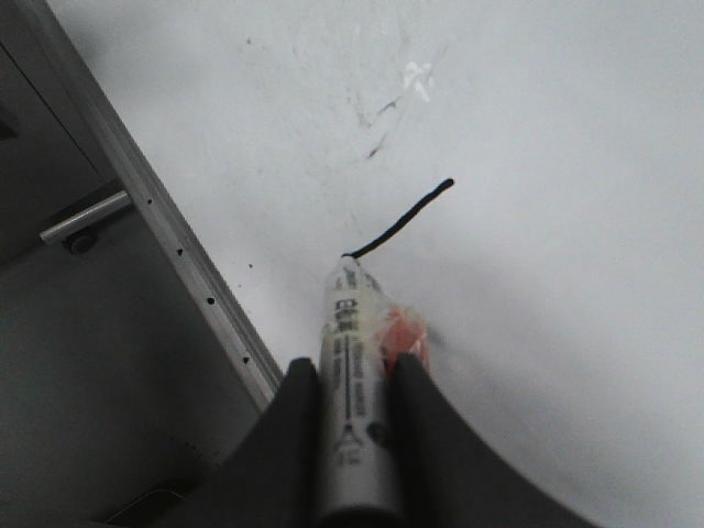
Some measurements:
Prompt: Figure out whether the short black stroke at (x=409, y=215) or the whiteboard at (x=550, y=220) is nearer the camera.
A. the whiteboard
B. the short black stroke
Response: A

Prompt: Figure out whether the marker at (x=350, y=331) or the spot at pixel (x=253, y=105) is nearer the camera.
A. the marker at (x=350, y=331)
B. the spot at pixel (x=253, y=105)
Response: A

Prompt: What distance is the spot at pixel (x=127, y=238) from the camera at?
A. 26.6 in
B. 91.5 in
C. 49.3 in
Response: C

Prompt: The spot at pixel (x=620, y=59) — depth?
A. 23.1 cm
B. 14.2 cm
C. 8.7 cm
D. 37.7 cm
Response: B

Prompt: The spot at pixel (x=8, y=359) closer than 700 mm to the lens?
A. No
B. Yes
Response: A

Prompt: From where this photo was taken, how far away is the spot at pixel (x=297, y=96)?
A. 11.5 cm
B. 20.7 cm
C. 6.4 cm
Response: B

